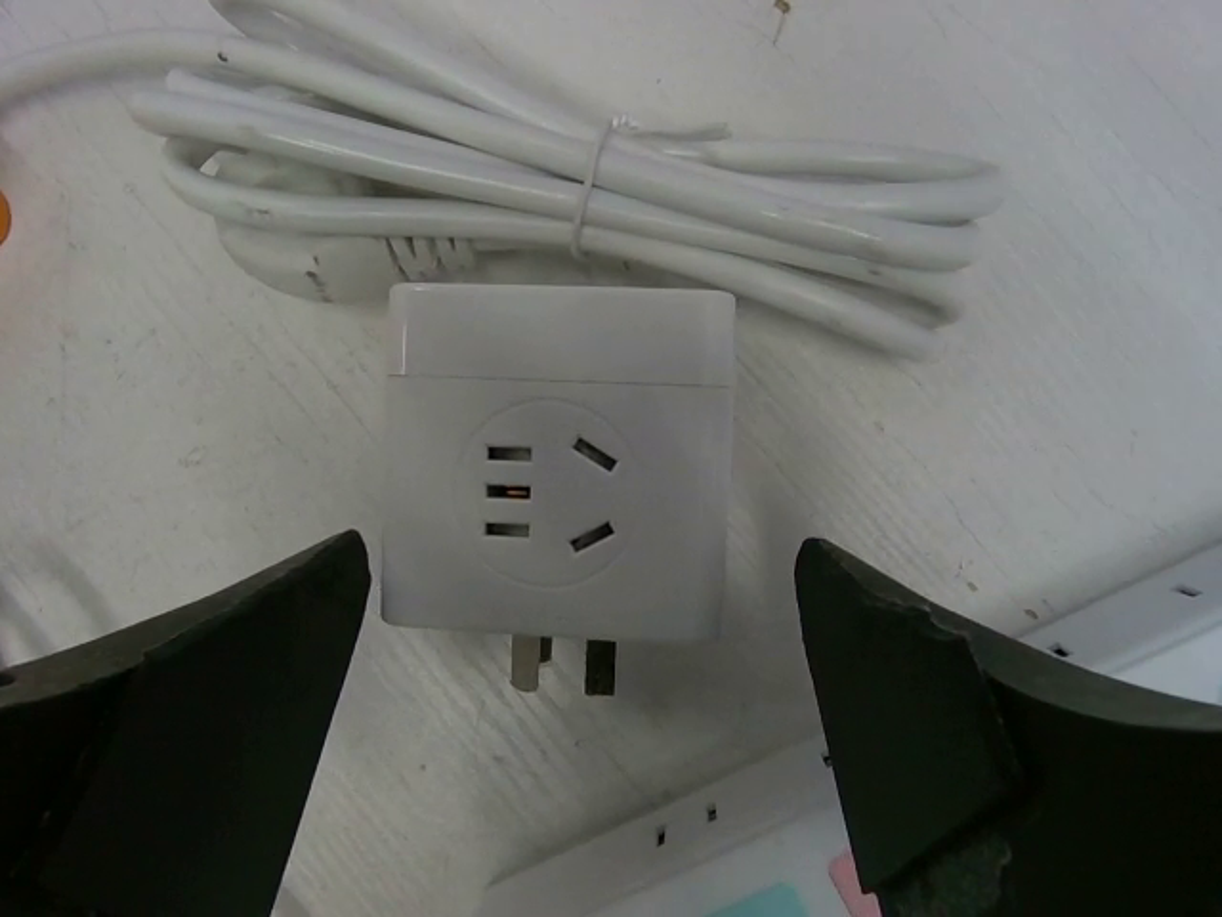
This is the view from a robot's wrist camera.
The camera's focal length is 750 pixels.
From this photo, how wide is the white cube adapter? 5.7 cm
